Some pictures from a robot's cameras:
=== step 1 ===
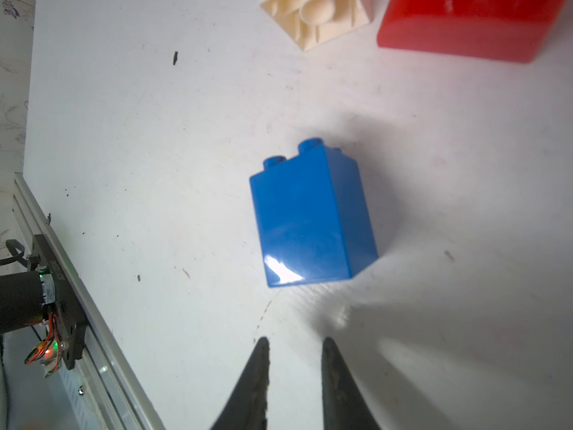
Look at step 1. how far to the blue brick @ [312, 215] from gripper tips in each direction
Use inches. right 0.3 inches, then up 2.1 inches, then forward 0.2 inches
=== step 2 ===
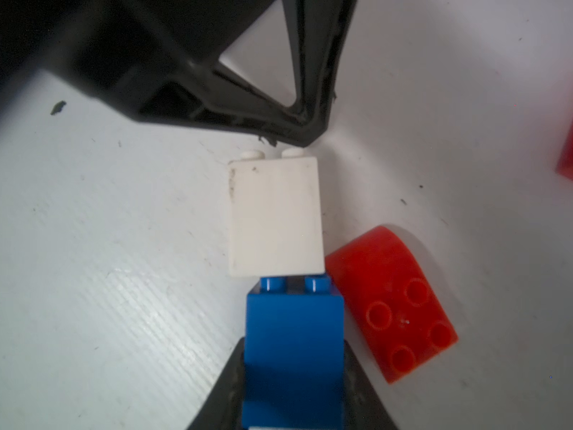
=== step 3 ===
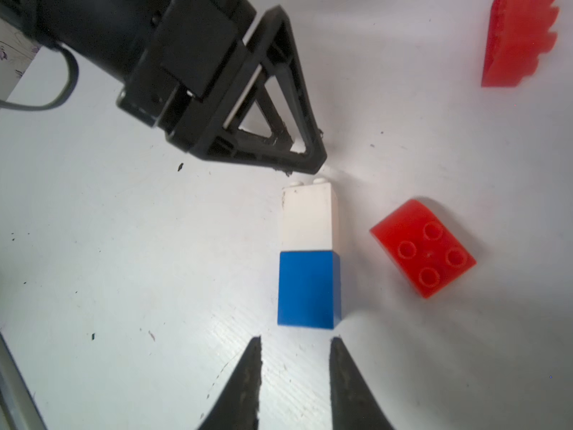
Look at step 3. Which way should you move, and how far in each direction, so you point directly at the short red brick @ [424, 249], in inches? right 2.9 inches, then up 0.5 inches
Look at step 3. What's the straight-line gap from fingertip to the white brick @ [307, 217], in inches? 2.8 inches
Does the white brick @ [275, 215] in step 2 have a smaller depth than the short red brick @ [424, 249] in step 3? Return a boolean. true
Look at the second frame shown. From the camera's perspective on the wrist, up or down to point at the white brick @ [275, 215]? up
